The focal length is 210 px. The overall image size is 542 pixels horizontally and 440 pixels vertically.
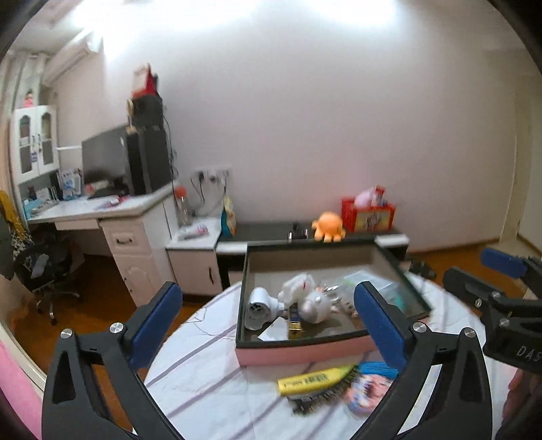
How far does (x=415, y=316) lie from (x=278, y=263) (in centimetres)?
28.1

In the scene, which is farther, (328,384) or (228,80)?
(228,80)

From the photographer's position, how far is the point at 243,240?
3.890ft

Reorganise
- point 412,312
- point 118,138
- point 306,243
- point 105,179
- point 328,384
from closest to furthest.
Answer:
point 328,384 → point 412,312 → point 306,243 → point 118,138 → point 105,179

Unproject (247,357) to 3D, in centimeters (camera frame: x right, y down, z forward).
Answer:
(-2.3, 16.6, 21.8)

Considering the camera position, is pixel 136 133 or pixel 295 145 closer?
pixel 136 133

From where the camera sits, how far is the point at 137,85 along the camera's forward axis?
83.9cm

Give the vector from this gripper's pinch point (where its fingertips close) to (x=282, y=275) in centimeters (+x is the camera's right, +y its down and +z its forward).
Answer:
(3.4, 7.0, 27.9)

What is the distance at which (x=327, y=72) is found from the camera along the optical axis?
1035mm

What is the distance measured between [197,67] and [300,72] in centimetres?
66.0

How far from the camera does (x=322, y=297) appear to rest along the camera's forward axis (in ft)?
0.956

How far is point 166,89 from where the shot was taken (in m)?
1.072

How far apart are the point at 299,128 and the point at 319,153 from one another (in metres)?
0.203

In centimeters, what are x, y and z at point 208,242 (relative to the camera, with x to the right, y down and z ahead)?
(-31.3, 10.6, 111.2)

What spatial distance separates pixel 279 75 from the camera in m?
1.056

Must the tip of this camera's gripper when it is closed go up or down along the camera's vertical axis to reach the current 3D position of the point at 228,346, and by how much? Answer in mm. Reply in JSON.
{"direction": "down", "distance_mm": 142}

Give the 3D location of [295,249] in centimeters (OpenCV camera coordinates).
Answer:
(6.1, 5.4, 41.9)

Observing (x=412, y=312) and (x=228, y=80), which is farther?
(x=228, y=80)

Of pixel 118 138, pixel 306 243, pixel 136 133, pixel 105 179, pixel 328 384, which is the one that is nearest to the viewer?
pixel 328 384

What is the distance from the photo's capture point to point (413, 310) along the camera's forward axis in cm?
24.5

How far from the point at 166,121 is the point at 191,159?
1.071 ft

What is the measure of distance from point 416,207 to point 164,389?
1.844 m

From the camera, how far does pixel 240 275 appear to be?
115.8 cm

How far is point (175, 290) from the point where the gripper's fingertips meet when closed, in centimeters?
5.7

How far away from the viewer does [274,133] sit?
3.960ft

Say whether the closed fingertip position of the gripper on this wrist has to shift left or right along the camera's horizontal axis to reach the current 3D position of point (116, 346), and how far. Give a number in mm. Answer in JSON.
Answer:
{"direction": "left", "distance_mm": 53}

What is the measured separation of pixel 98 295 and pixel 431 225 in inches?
113.27
